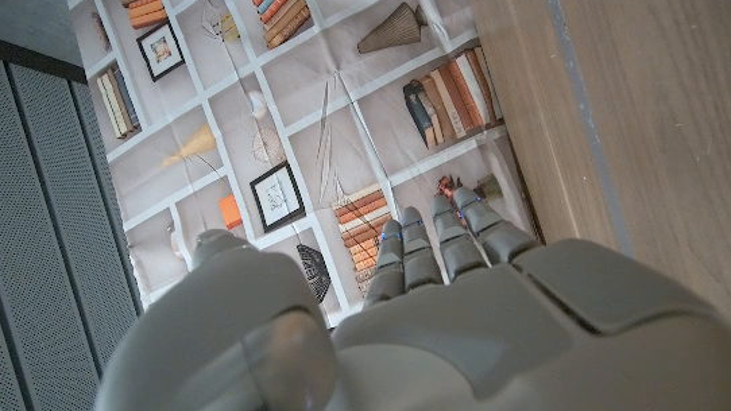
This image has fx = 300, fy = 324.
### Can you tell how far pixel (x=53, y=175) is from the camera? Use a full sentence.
The estimated depth of pixel (x=53, y=175) from the camera is 1.236 meters.

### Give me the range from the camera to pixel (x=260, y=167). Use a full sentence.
The distance between the lens and pixel (x=260, y=167) is 0.629 meters.

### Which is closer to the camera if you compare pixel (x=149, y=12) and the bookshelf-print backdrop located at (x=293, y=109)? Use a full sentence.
Out of pixel (x=149, y=12) and the bookshelf-print backdrop located at (x=293, y=109), closest to the camera is the bookshelf-print backdrop located at (x=293, y=109).

